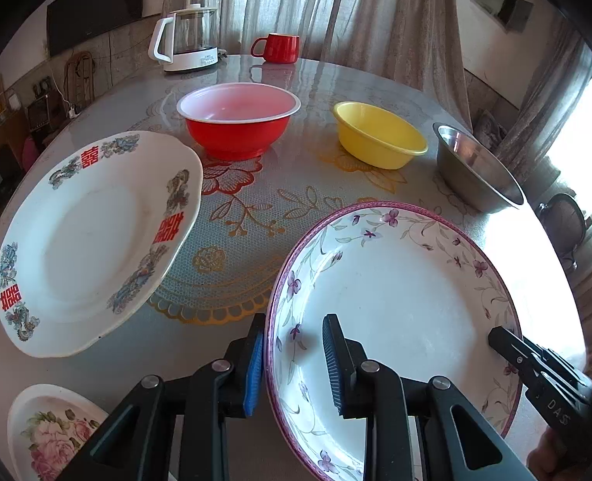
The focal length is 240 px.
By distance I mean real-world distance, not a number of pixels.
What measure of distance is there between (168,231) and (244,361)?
0.083 metres

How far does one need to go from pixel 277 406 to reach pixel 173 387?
0.044 meters

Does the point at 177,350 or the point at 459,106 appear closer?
the point at 177,350

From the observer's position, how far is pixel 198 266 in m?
0.144

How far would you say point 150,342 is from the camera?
110 millimetres

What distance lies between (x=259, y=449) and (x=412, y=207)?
19.3 centimetres

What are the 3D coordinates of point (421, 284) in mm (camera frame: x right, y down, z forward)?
(92, 31, 156)

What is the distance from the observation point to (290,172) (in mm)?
214

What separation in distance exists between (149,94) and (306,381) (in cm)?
48.3

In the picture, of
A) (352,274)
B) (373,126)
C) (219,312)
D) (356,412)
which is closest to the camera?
(356,412)

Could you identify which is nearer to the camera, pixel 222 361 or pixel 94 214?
pixel 222 361

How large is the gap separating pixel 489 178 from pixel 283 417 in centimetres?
39.8

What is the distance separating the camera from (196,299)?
131 millimetres

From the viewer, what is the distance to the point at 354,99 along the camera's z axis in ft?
1.269

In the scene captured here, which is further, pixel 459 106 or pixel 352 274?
pixel 459 106

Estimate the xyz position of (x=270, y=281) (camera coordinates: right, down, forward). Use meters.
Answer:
(-0.016, 0.026, 0.147)

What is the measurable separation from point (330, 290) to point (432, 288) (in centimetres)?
8.2

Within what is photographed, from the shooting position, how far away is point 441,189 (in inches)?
10.00

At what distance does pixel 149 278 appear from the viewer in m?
0.098

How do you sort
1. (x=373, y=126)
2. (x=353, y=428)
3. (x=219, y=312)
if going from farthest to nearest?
(x=373, y=126)
(x=219, y=312)
(x=353, y=428)

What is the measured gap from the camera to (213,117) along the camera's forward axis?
222mm

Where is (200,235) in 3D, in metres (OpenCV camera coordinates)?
(-0.067, -0.004, 0.159)

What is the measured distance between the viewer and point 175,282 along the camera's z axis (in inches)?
5.32
